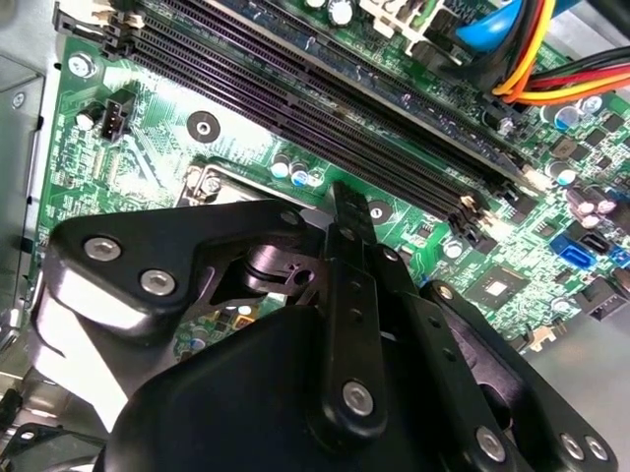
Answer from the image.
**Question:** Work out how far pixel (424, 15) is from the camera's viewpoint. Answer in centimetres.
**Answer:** I'd say 9.8 cm.

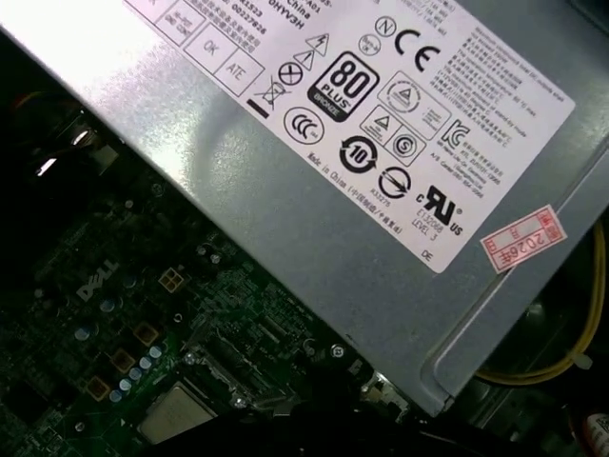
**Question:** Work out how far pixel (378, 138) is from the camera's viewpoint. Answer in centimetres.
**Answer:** I'd say 6.8 cm.

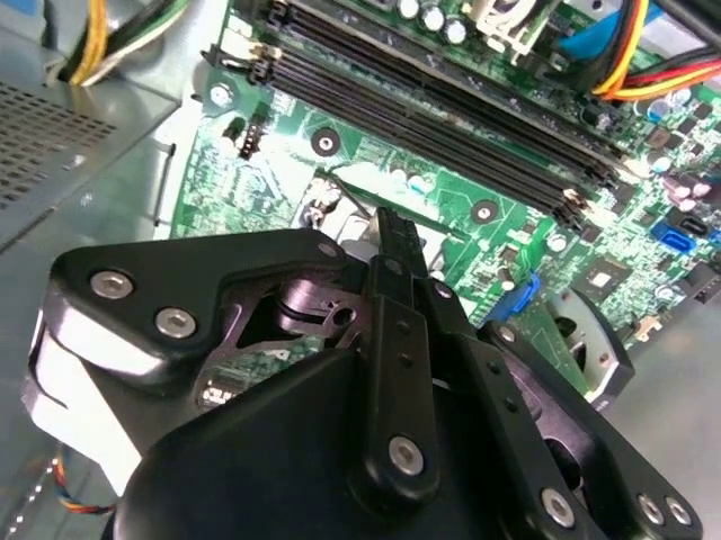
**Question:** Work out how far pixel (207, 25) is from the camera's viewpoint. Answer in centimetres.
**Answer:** I'd say 16.3 cm.

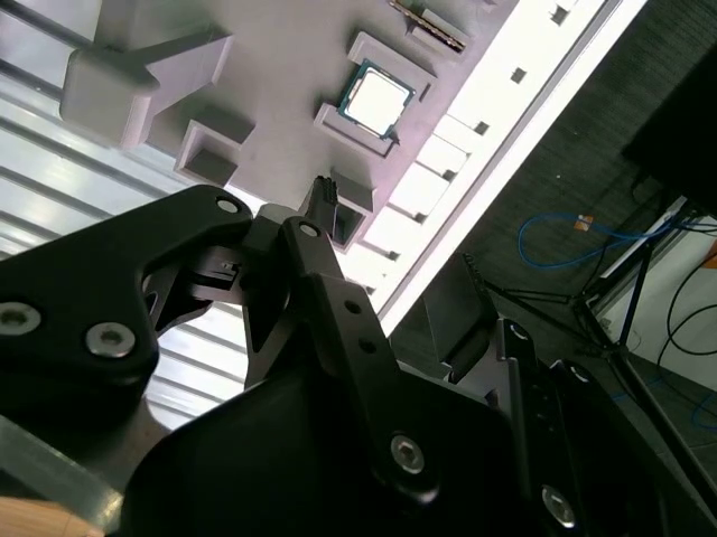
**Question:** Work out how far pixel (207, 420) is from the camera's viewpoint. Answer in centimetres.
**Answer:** I'd say 6.4 cm.

